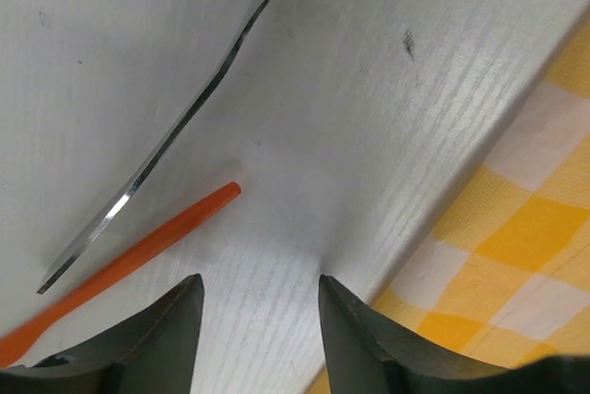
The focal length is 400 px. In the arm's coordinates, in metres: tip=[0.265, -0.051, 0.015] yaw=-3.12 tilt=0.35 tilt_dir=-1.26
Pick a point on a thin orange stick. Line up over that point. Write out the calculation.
Thin orange stick: at (6, 351)
Going straight down, the gripper lands at: (260, 275)
Gap right in the picture ≈ -0.124 m
Gap up in the picture ≈ -0.055 m
Picture right, in the arm's axes = (cos(yaw), sin(yaw)) = (cos(-3.12), sin(-3.12)) = (-1.000, -0.022)
Picture up, in the arm's axes = (-sin(yaw), cos(yaw)) = (0.022, -1.000)
Move = gap right * picture right + gap up * picture up = -0.124 * (-1.000, -0.022) + (-0.055) * (0.022, -1.000) = (0.123, 0.058) m
Target = tip + move = (0.265, -0.051) + (0.123, 0.058) = (0.388, 0.007) m
Distance to move = sqrt(0.123^2 + 0.058^2) = 0.136 m
Lined up to begin with (within 0.02 m)? 0.136 >= 0.02, so no
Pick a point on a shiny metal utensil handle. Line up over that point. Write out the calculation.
Shiny metal utensil handle: at (113, 205)
Going straight down, the gripper lands at: (260, 275)
Gap right in the picture ≈ -0.052 m
Gap up in the picture ≈ 0.027 m
Picture right, in the arm's axes = (cos(yaw), sin(yaw)) = (cos(-3.12), sin(-3.12)) = (-1.000, -0.022)
Picture up, in the arm's axes = (-sin(yaw), cos(yaw)) = (0.022, -1.000)
Move = gap right * picture right + gap up * picture up = -0.052 * (-1.000, -0.022) + 0.027 * (0.022, -1.000) = (0.053, -0.026) m
Target = tip + move = (0.265, -0.051) + (0.053, -0.026) = (0.318, -0.077) m
Distance to move = sqrt(0.053^2 + (-0.026)^2) = 0.059 m
Lined up to begin with (within 0.02 m)? 0.059 >= 0.02, so no
